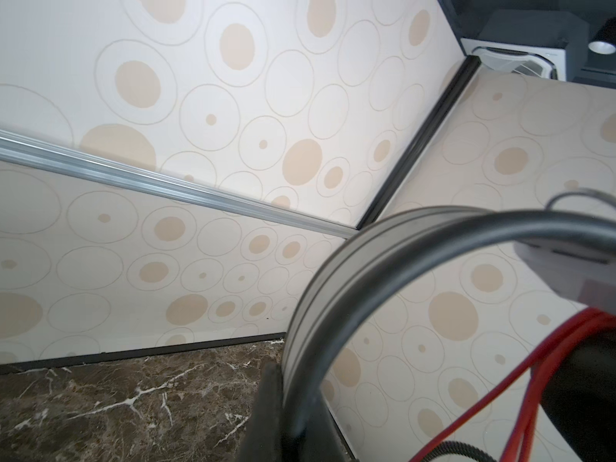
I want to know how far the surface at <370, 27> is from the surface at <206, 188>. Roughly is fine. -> About 17 inches.
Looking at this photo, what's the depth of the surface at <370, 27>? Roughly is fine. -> The depth is 20 inches.
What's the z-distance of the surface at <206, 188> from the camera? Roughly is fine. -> Looks like 19 inches.
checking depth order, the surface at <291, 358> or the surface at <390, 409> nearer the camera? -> I'd say the surface at <291, 358>.
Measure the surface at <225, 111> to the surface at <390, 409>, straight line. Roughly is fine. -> About 31 inches, straight-line.
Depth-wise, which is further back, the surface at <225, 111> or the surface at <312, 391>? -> The surface at <225, 111> is further away.
